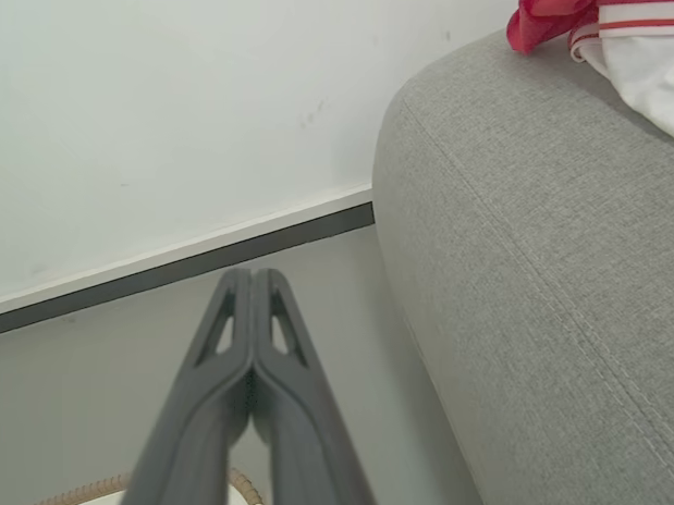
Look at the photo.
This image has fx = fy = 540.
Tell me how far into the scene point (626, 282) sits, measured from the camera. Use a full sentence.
Measured from the camera, point (626, 282) is 24.8 cm away.
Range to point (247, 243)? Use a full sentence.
Point (247, 243) sits 83.0 cm from the camera.
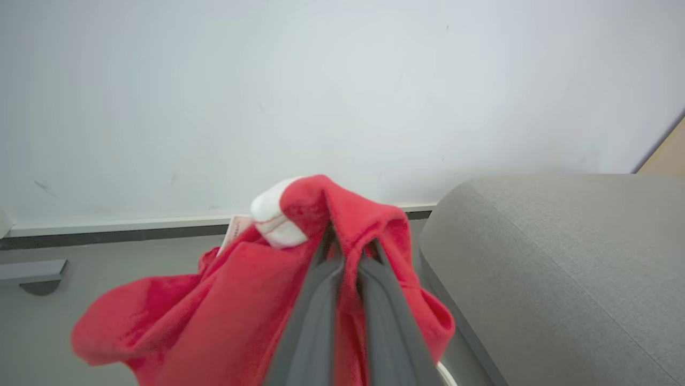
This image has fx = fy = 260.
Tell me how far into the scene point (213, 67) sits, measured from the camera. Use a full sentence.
Measured from the camera, point (213, 67) is 50.8 cm away.
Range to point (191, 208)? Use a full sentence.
Point (191, 208) sits 67.9 cm from the camera.
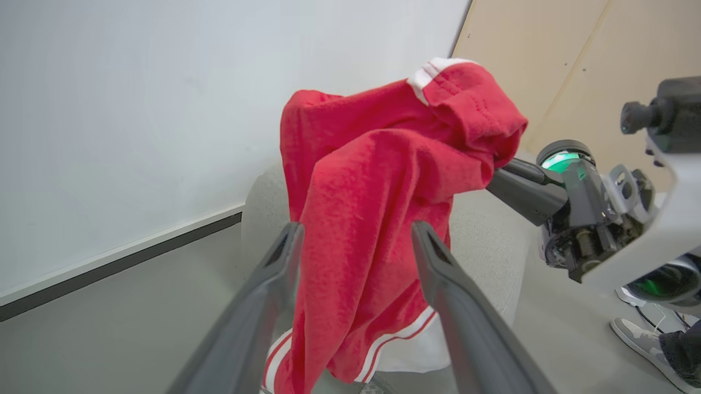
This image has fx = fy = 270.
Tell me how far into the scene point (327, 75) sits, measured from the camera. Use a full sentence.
Measured from the camera, point (327, 75) is 87.4 cm away.
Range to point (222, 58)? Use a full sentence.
Point (222, 58) sits 59.6 cm from the camera.
